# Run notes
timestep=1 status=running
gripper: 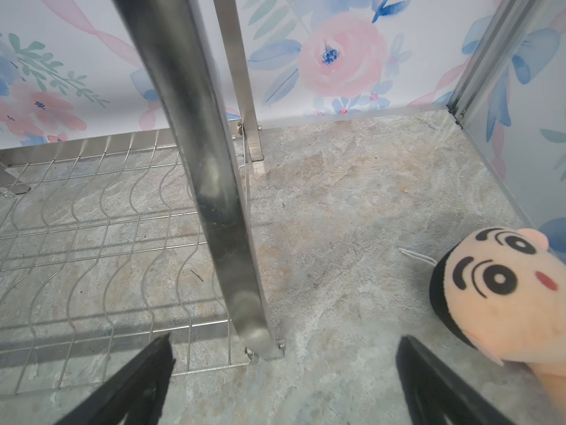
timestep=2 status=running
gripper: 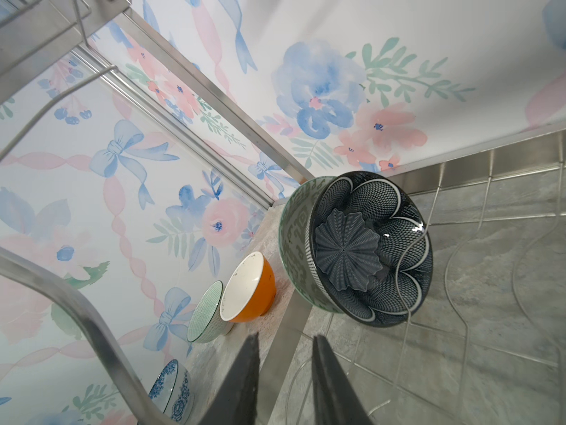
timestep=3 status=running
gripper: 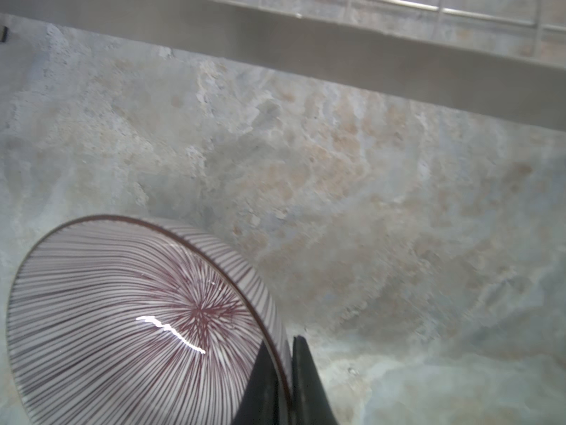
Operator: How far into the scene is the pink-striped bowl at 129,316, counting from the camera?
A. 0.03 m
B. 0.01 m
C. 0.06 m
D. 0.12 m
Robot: D.
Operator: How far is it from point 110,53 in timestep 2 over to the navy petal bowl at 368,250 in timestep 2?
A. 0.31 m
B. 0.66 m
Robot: B.
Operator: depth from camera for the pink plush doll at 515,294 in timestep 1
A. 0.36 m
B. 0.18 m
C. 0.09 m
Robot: B.
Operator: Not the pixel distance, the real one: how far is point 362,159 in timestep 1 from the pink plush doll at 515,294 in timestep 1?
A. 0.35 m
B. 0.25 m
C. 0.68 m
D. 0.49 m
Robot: B.
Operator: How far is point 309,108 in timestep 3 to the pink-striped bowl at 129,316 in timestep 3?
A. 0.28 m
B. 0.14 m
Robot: B.
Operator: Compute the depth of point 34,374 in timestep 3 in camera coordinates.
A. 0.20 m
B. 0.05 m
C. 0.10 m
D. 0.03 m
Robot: C.
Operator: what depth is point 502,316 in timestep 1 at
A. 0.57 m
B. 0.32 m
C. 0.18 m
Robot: C.
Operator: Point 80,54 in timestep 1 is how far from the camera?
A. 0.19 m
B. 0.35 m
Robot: B.
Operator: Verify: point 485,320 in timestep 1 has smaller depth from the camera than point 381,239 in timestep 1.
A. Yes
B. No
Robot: A.
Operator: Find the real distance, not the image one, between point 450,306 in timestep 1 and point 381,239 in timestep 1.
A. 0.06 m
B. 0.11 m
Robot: B.
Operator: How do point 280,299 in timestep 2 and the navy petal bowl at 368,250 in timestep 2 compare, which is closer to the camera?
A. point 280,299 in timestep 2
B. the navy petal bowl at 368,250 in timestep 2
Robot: B.
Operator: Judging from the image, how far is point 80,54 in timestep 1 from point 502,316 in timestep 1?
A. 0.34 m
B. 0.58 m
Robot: B.
